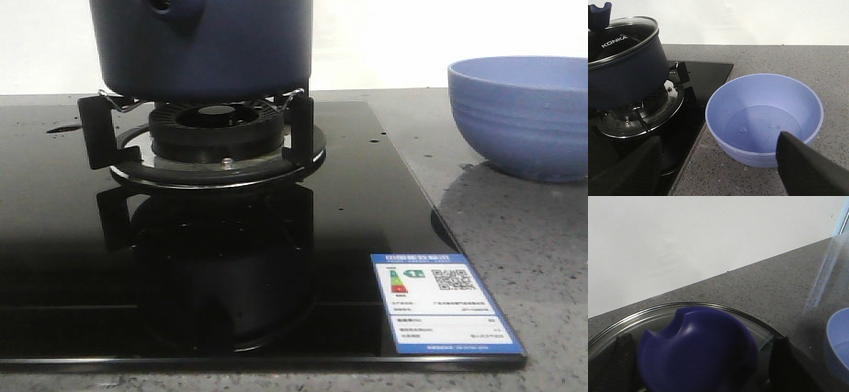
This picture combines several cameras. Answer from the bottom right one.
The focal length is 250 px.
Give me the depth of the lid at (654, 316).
205 millimeters
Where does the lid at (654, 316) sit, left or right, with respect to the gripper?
left
